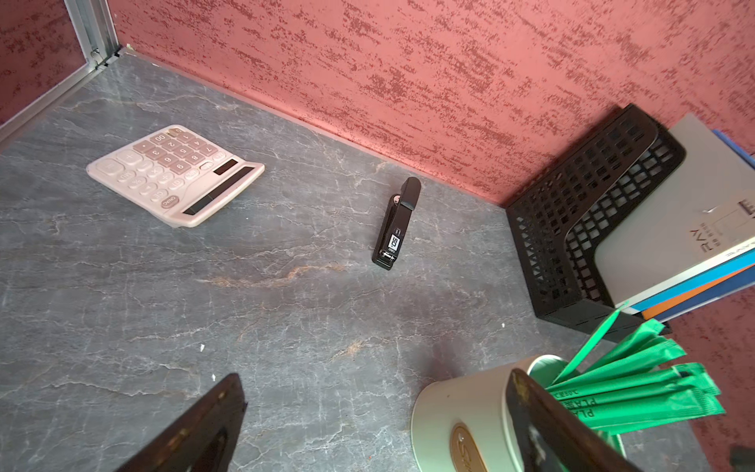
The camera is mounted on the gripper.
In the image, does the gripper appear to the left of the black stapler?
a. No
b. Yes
b
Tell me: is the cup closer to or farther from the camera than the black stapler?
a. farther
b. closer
b
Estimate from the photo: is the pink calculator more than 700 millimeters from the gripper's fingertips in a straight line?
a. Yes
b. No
b
